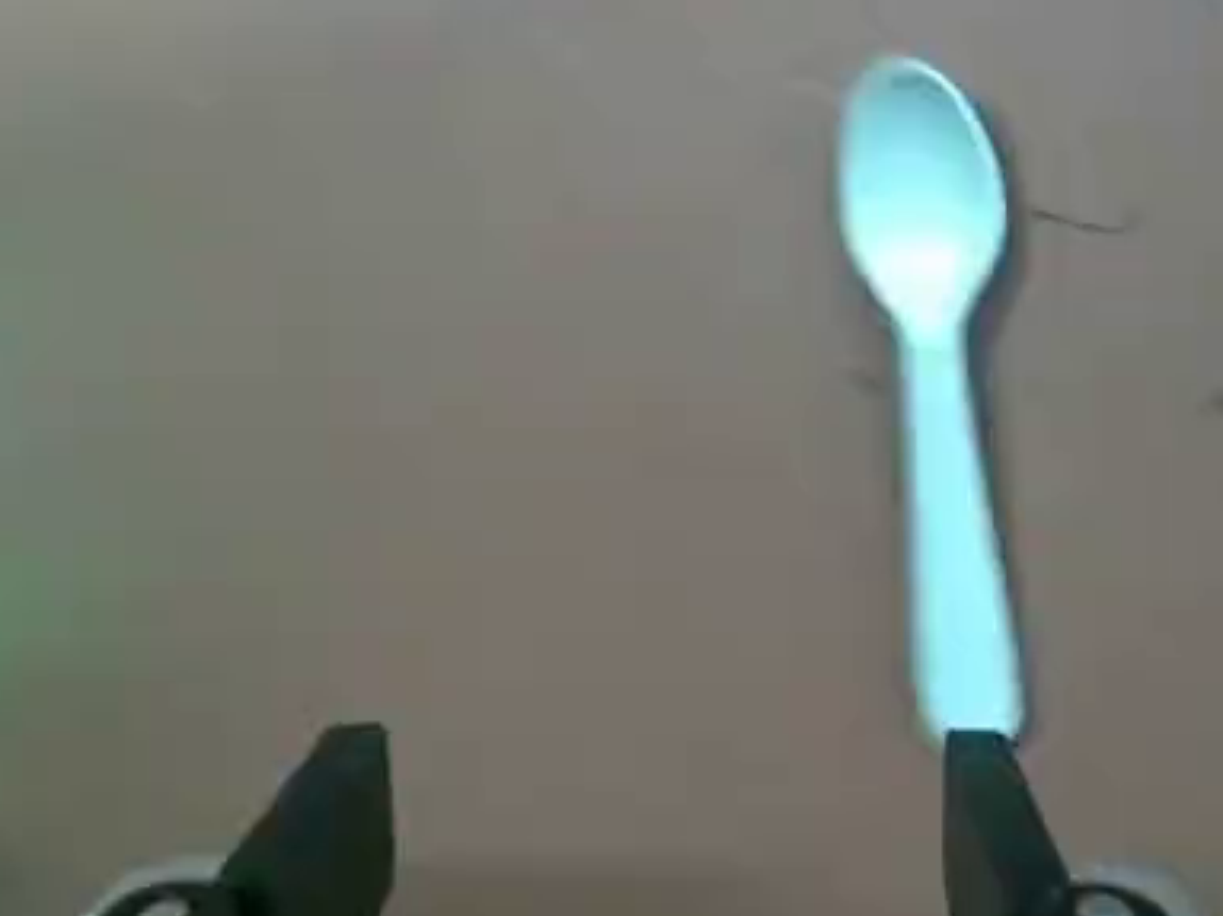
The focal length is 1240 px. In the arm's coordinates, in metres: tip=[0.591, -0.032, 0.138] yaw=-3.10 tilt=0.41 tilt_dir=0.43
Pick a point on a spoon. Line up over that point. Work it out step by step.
Spoon: at (934, 390)
Where the gripper would land: (929, 429)
Error right in the picture ≈ 0.001 m
Error up in the picture ≈ 0.009 m
Picture right, in the arm's axes = (cos(yaw), sin(yaw)) = (cos(-3.10), sin(-3.10)) = (-0.999, -0.042)
Picture up, in the arm's axes = (-sin(yaw), cos(yaw)) = (0.042, -0.999)
Move = error right * picture right + error up * picture up = 0.001 * (-0.999, -0.042) + 0.009 * (0.042, -0.999) = (-0.001, -0.009) m
New position = tip + move = (0.591, -0.032) + (-0.001, -0.009) = (0.590, -0.041) m
Distance to move = sqrt((-0.001)^2 + (-0.009)^2) = 0.009 m
Lined up already (within 0.02 m)? 0.009 < 0.02, so yes
